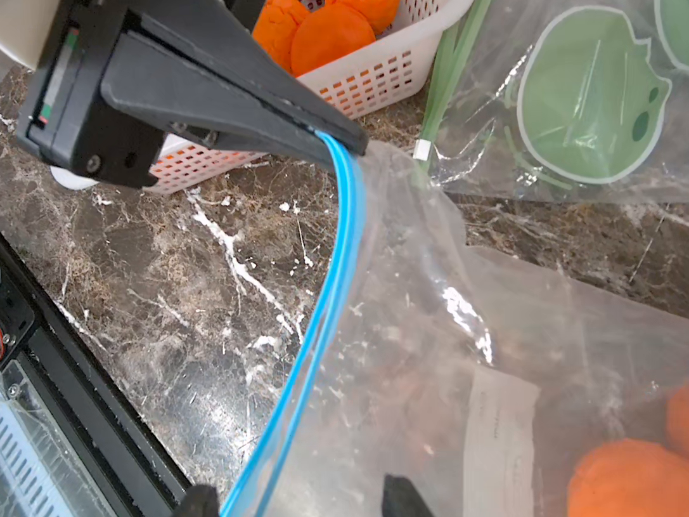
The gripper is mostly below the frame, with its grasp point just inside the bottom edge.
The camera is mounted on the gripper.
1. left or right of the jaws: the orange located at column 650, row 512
right
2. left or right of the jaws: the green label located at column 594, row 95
right
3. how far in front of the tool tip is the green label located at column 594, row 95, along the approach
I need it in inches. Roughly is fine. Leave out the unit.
9
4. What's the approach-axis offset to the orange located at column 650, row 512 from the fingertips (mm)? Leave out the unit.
72
